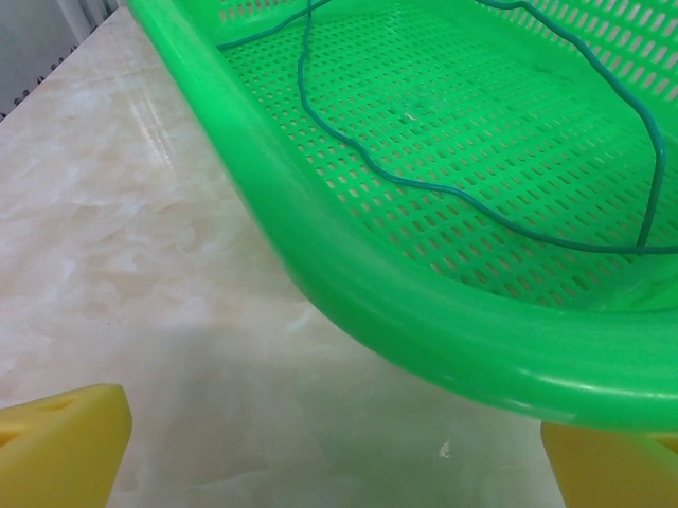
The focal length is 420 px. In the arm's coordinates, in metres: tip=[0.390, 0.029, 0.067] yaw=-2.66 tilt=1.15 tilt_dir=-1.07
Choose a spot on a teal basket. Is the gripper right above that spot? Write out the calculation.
Teal basket: pixel (462, 94)
Spot straight below the gripper: (335, 409)
Error right in the image ≈ 0.077 m
Error up in the image ≈ 0.209 m
Image right, in the arm's axes = (cos(yaw), sin(yaw)) = (cos(-2.66), sin(-2.66)) = (-0.886, -0.463)
Image up, in the arm's axes = (-sin(yaw), cos(yaw)) = (0.463, -0.886)
Move = error right × image right + error up × image up = 0.077 × (-0.886, -0.463) + 0.209 × (0.463, -0.886) = (0.029, -0.221) m
New position = tip + move = (0.390, 0.029) + (0.029, -0.221) = (0.419, -0.192) m
Distance to move = √(0.029² + (-0.221)²) = 0.223 m
Lined up (within 0.02 m)? 0.223 ≥ 0.02, so no
